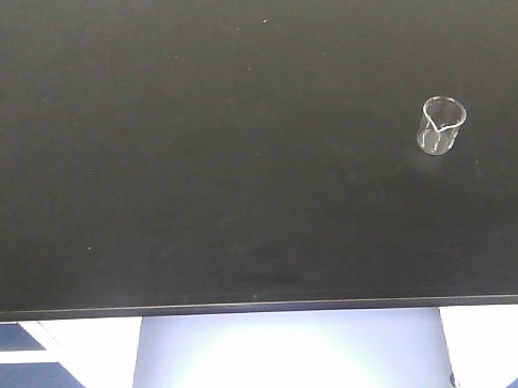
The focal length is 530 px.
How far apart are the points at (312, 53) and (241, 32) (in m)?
0.114
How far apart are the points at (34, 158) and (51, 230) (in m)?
0.114
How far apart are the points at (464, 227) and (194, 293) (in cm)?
30.0
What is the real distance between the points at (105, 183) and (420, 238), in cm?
36.6
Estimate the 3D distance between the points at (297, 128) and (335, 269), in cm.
19.8
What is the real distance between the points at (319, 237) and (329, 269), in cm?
3.8
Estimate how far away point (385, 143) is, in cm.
64.8
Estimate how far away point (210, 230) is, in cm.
57.4
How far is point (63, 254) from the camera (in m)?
0.557
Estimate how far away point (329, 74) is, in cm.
73.2
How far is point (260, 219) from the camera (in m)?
0.585
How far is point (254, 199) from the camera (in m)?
0.603
